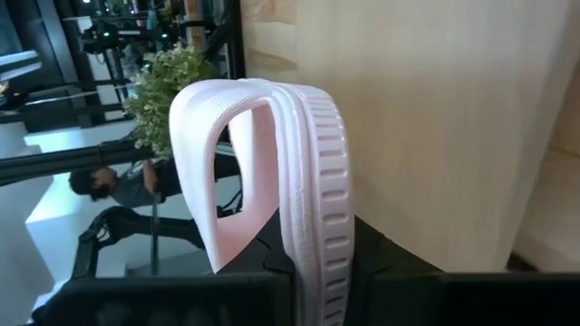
Q1. What's the z-distance of the point at (68,20) from the camera in millimeters? Roughly is fine.
A1. Around 3718 millimeters

Q2. How far is the point at (509,184) from me, looking through this camera in millimeters? Roughly is fine.
A2. Around 113 millimeters

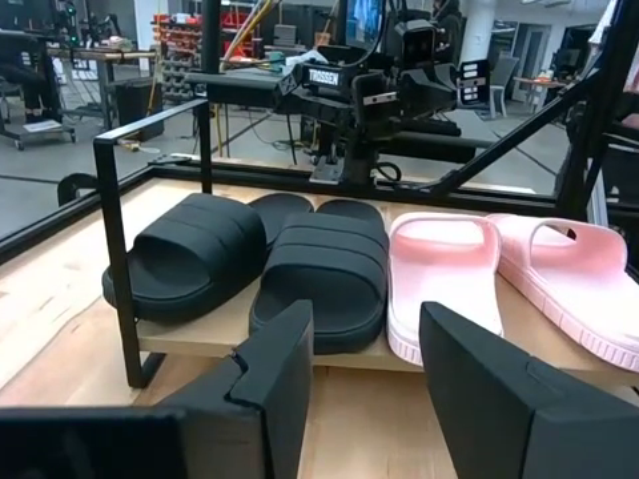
Q3. What's the z-distance of the point at (296,338) from the camera in millimeters? Roughly is fine.
A3. Around 82 millimeters

Q4. How far is the point at (341,413) from me, looking through this camera in millimeters? Roughly is fine.
A4. Around 337 millimeters

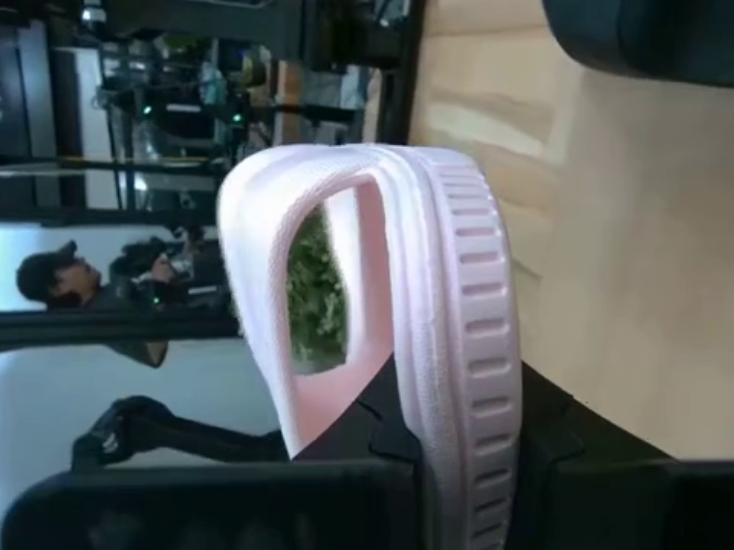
Q5. What's the z-distance of the point at (561,126) from the camera in millimeters? Roughly is fine.
A5. Around 360 millimeters

Q6. How far is the point at (436,109) from me, looking through this camera in millimeters? Roughly is fine.
A6. Around 558 millimeters

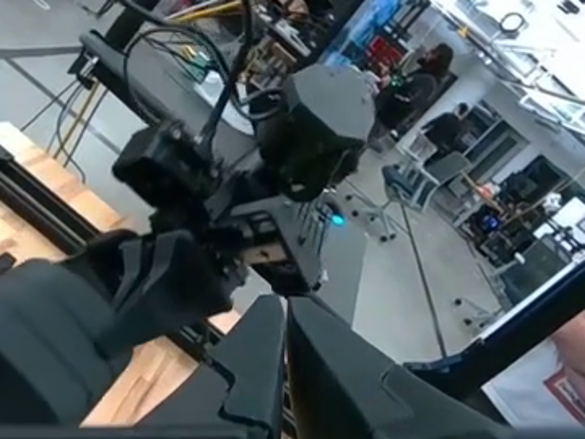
Q7. What's the z-distance of the point at (303,400) from the camera in millimeters? Roughly is fine.
A7. Around 90 millimeters

Q8. How far is the point at (108,191) from me, looking through this camera in millimeters? Roughly is fine.
A8. Around 2517 millimeters

